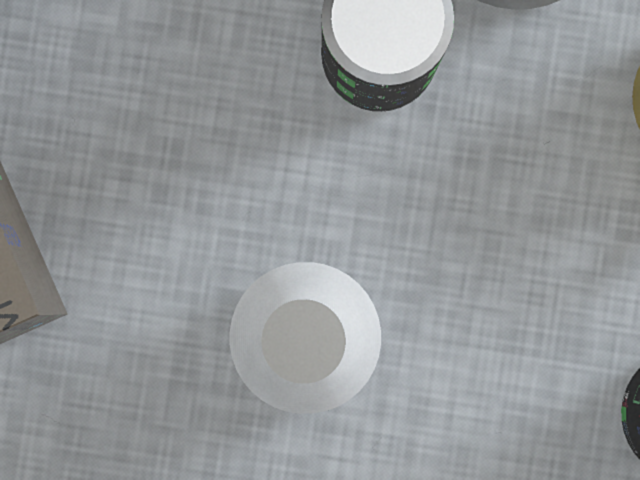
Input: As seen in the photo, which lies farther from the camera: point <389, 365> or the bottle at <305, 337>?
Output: point <389, 365>
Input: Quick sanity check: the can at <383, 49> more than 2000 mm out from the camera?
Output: no
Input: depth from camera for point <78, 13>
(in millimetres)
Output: 1046
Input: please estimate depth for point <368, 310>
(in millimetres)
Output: 896
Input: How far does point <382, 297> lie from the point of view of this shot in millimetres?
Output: 1042
